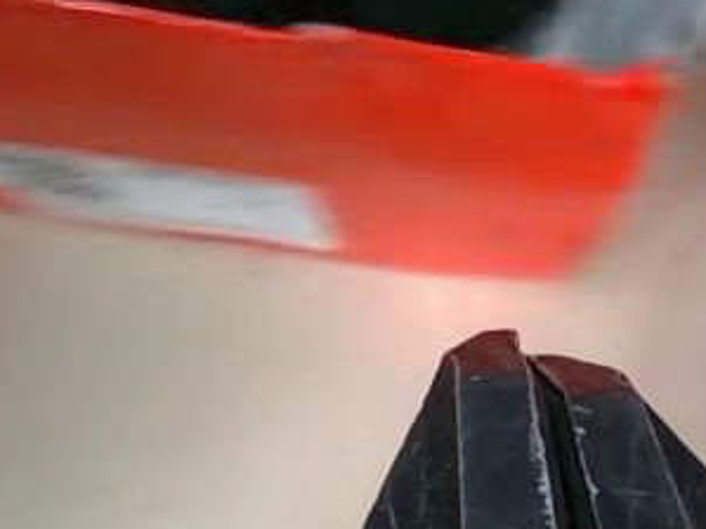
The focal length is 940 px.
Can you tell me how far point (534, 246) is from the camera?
0.491 feet

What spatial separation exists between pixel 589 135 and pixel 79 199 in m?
0.084

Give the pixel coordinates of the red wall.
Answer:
(187, 116)

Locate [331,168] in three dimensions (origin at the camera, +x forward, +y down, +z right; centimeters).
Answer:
(13.8, -1.4, -0.3)

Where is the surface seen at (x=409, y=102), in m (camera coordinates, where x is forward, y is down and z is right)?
(0.117, -0.020, 0.007)

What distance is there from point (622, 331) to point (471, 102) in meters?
0.059

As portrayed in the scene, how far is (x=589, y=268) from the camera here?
0.160 meters

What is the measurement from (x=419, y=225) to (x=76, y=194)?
5.5cm

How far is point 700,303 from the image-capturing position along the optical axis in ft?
0.511

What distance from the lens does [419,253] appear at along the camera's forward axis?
0.159 m

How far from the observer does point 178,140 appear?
0.446 ft

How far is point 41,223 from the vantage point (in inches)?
6.63

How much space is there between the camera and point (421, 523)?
2.63 inches

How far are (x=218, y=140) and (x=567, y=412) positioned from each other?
7.7 cm

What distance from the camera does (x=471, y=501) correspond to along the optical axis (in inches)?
2.58
